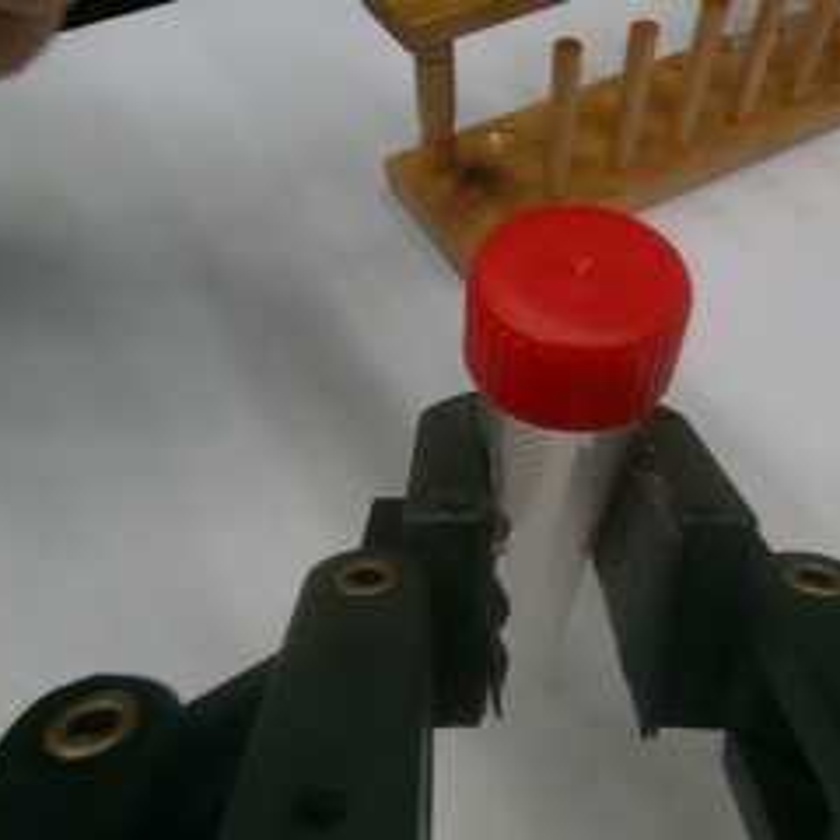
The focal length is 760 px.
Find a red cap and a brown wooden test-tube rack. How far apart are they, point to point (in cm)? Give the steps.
Red cap: pixel (579, 274), depth ≈ 6.0 cm
Brown wooden test-tube rack: pixel (628, 138), depth ≈ 28.1 cm
Gap in the image plane ≈ 10.6 cm
Depth gap = 28.1 − 6.0 = 22.1 cm
Total distance = √(gap in the image plane² + depth gap²) = √(10.6² + 22.1²) = 24.5 cm
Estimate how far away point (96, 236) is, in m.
0.30
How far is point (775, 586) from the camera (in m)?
0.07
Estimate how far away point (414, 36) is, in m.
0.24
